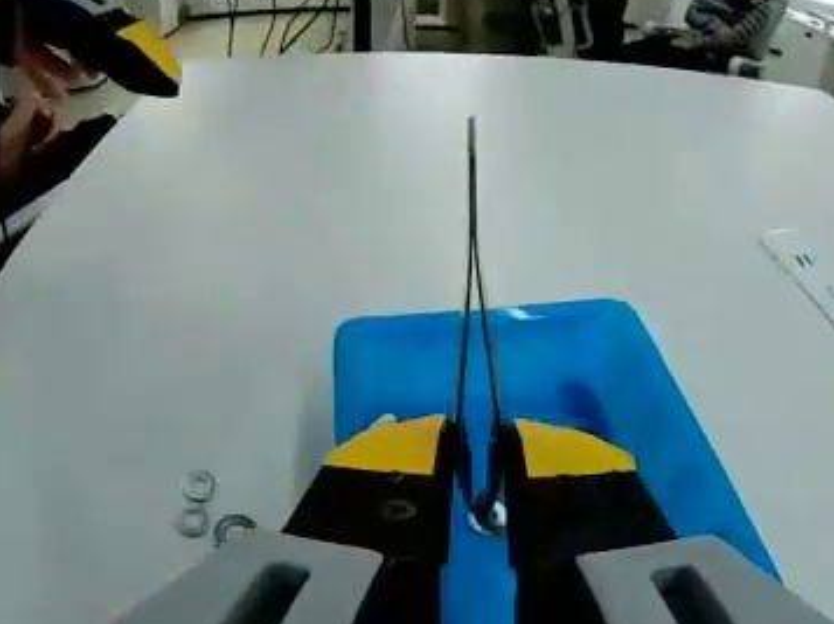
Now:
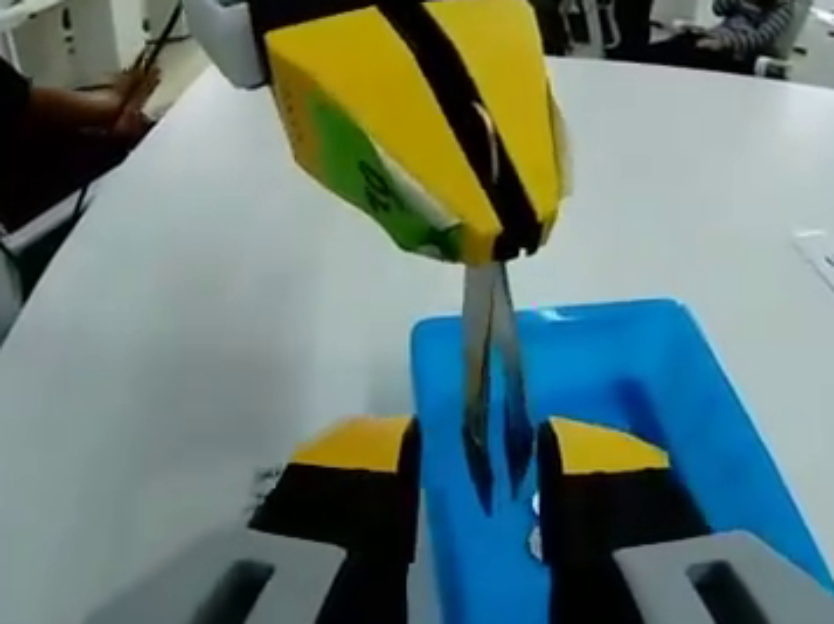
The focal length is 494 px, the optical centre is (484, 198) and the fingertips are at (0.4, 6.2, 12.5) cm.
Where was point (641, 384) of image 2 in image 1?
[587, 386]
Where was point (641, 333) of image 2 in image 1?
[586, 334]
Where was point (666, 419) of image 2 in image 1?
[615, 422]
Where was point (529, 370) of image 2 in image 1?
[469, 371]
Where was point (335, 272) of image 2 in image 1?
[279, 272]
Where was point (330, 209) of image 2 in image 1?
[279, 209]
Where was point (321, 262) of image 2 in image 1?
[266, 263]
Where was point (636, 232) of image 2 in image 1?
[592, 230]
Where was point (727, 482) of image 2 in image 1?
[680, 487]
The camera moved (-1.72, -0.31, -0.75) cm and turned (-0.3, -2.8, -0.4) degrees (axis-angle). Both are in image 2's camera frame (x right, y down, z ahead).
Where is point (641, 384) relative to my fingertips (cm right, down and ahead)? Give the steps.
Same point in image 1: (587, 386)
Lens distortion: too large to triangulate
Depth by eye ~ 21.7 cm
Right of the camera ~ 7.5 cm
Down from the camera ~ 8.9 cm
Offset = (right, down, depth) - fingertips = (7.5, 8.9, 21.7) - (0.4, 6.2, 12.5) = (7.1, 2.7, 9.2) cm
Between the fingers? no
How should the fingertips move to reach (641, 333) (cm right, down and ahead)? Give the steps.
Same point in image 1: (586, 334)
Lens distortion: too large to triangulate
Depth by eye ~ 21.0 cm
Right of the camera ~ 7.1 cm
Down from the camera ~ 6.1 cm
Offset = (right, down, depth) - fingertips = (7.1, 6.1, 21.0) - (0.4, 6.2, 12.5) = (6.7, -0.1, 8.5) cm
Between the fingers? no
